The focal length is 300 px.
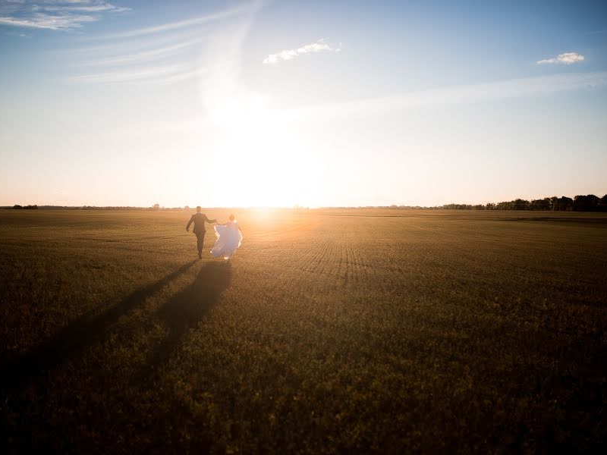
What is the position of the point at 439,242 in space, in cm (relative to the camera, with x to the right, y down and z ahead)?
(1429, 159, 3214)

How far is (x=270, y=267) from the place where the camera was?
17.6 meters

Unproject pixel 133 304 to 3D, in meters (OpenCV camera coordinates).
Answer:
(-6.00, 2.72, 10.64)

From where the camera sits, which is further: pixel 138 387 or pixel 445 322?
pixel 445 322

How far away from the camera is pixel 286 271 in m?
16.7

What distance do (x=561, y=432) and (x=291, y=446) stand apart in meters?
4.61

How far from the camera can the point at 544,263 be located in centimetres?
2034

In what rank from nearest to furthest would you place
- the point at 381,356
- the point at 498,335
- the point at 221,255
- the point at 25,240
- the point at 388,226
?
the point at 381,356 → the point at 498,335 → the point at 221,255 → the point at 25,240 → the point at 388,226

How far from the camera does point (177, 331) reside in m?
8.66

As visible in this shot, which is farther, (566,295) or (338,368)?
(566,295)

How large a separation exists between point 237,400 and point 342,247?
854 inches

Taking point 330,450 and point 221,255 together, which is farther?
point 221,255

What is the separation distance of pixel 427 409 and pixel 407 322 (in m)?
4.19

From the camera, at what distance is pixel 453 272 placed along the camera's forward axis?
1716 centimetres

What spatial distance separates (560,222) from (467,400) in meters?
88.5

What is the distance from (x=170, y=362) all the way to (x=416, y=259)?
17809 mm

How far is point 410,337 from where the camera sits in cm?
860

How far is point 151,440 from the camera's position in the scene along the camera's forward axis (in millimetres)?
4832

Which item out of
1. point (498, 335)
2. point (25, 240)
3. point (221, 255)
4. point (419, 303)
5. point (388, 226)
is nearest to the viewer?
point (498, 335)

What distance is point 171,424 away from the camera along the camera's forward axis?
518 cm

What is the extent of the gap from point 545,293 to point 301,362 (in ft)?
39.8

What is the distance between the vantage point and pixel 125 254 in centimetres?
2027

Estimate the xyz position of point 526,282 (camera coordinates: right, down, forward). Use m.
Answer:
(11.03, 2.74, 15.21)
